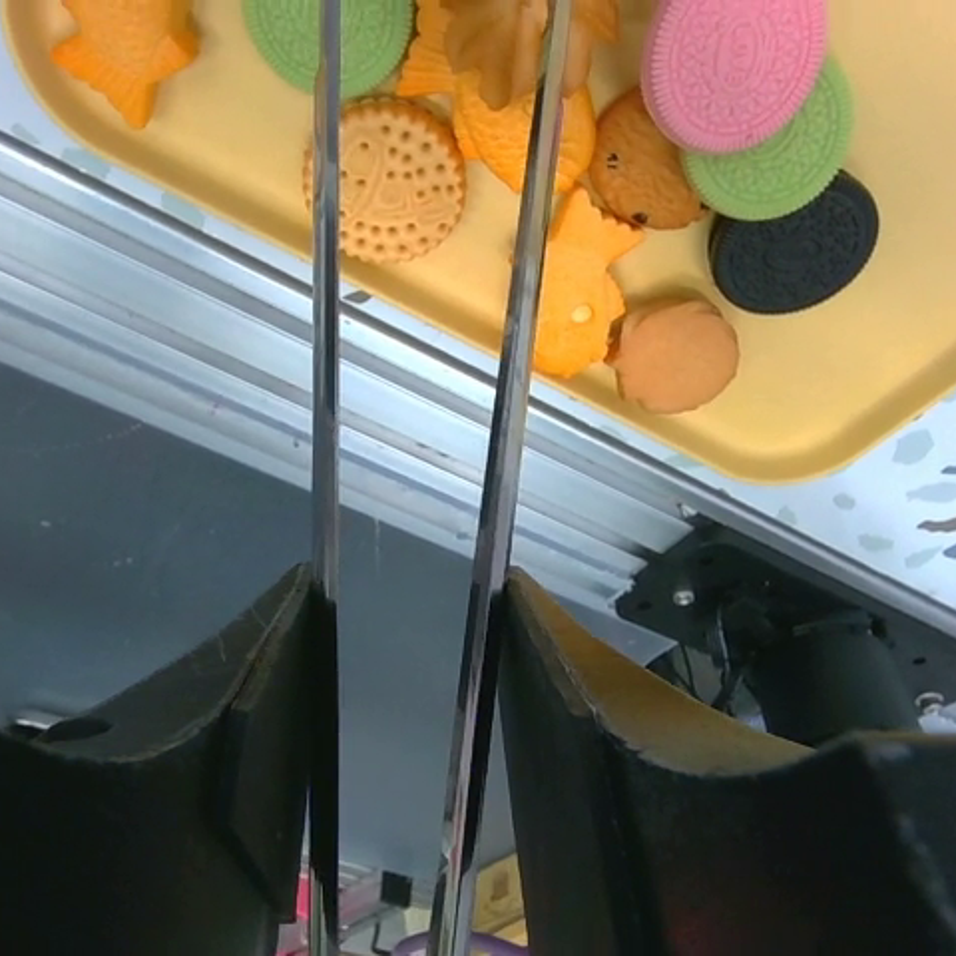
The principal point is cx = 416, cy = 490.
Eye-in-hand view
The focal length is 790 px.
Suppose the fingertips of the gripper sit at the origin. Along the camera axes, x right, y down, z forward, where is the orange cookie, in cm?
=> (2.1, -12.4, 3.5)
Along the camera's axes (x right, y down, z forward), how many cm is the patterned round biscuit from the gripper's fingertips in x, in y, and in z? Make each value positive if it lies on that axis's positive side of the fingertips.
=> (-0.7, -10.7, 7.5)
